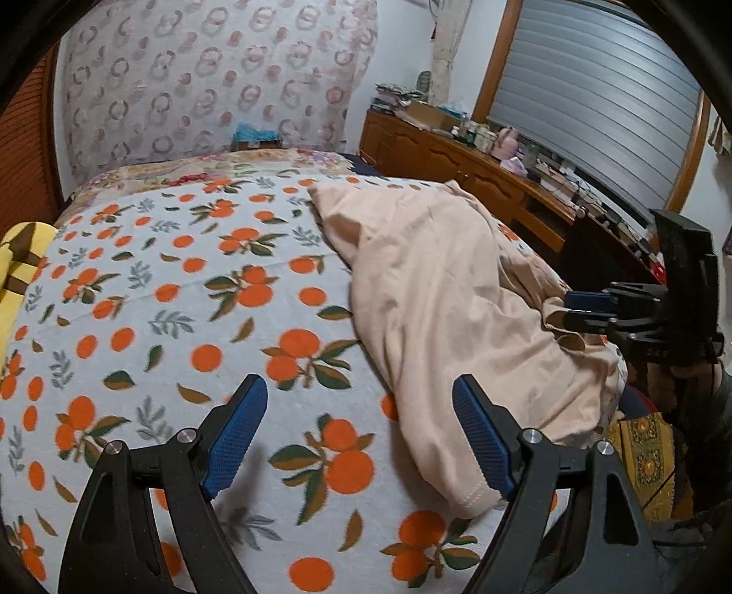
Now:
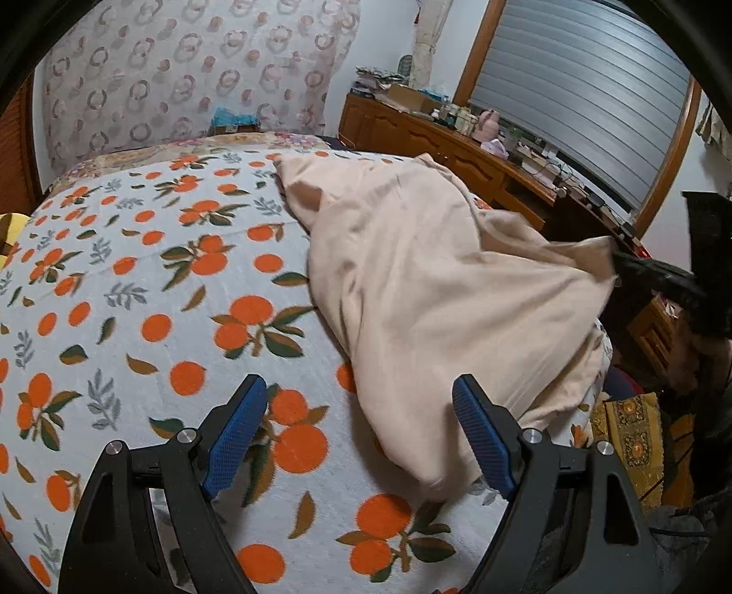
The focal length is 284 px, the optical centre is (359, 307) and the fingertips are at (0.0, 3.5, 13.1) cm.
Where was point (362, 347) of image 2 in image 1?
[403, 379]
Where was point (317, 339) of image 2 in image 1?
[362, 371]
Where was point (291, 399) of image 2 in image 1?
[341, 427]
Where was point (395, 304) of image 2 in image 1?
[431, 338]
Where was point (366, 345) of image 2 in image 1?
[407, 377]
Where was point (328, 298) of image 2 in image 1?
[371, 333]
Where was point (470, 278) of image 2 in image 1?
[496, 312]
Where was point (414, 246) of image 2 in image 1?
[447, 280]
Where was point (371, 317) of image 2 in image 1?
[411, 351]
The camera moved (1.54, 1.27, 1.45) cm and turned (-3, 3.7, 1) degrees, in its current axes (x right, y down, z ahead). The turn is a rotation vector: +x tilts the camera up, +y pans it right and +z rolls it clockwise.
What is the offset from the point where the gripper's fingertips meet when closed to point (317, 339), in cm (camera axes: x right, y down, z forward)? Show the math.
Same point in image 1: (362, 371)
Lens distortion: small
Without the rotation = (362, 371) rotated by (3, -3.7, -1) degrees = (345, 356)
Disparity in x = 345 - 317 = 28 px
Pixels from centre = 345 - 359 = -14 px
Depth = (focal length × move right - pixels from centre × move ahead) / disparity = (284 × 1.54 - (-14) × 1.45) / 28 = (437.36 - (-20.3)) / 28 = 457.66 / 28 = 16.3 cm
Right of the camera = (x - centre x) × depth / focal length = (317 - 359) × 16.3 / 284 = -2.4 cm
Down from the camera = (y - centre y) × depth / focal length = (339 - 307) × 16.3 / 284 = 1.8 cm
Offset = (right, down, depth) - fingertips = (-2.4, 1.8, 16.3) - (0.0, 3.5, 13.1) = (-2.4, -1.7, 3.2) cm
Would closing now pinch that exact spot? no
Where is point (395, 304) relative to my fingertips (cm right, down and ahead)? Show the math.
Same point in image 1: (431, 338)
Lens distortion: too large to triangulate
Estimated depth ≈ 15.5 cm
Right of the camera = (x - centre x) × depth / focal length = (395 - 359) × 15.5 / 284 = 2.0 cm
Down from the camera = (y - centre y) × depth / focal length = (304 - 307) × 15.5 / 284 = -0.2 cm
Offset = (right, down, depth) - fingertips = (2.0, -0.2, 15.5) - (0.0, 3.5, 13.1) = (2.0, -3.7, 2.4) cm
Would closing now pinch that exact spot? no
